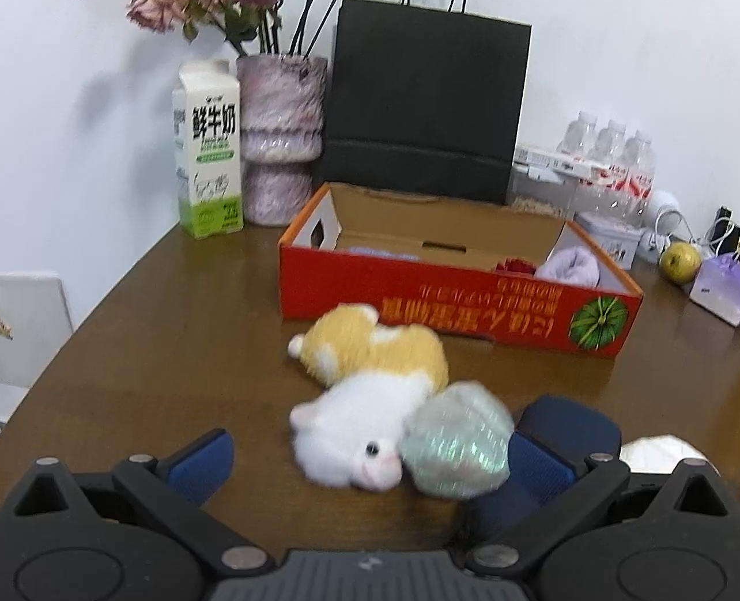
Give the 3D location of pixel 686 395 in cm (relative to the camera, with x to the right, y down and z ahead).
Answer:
(30.3, 8.5, 32.2)

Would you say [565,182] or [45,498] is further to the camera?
[565,182]

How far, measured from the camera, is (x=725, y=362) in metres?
0.381

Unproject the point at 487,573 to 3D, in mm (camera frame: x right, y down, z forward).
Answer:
(18, 41, 54)

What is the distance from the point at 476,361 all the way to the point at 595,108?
1.799ft

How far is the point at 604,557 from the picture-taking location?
0.169 ft

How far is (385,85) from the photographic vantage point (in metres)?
0.506

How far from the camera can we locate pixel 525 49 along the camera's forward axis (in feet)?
1.527

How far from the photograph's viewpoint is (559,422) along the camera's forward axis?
0.247m

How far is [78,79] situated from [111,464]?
69.5 cm

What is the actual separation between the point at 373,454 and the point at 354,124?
44.5cm

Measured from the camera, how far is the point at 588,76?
583 millimetres

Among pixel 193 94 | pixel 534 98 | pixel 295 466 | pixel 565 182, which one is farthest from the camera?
pixel 534 98

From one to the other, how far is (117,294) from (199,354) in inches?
6.02

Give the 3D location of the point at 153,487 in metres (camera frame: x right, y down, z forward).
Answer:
(-0.046, 0.039, 0.076)

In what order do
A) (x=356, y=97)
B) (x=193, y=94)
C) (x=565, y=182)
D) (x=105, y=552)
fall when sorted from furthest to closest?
(x=565, y=182), (x=356, y=97), (x=193, y=94), (x=105, y=552)

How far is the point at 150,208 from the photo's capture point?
0.677 meters

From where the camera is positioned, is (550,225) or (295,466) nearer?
(295,466)

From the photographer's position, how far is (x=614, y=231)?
57.1 cm

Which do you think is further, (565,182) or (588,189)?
(588,189)

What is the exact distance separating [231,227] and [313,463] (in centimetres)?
42.4

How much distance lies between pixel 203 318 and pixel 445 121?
387 mm

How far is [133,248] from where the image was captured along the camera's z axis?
0.711m
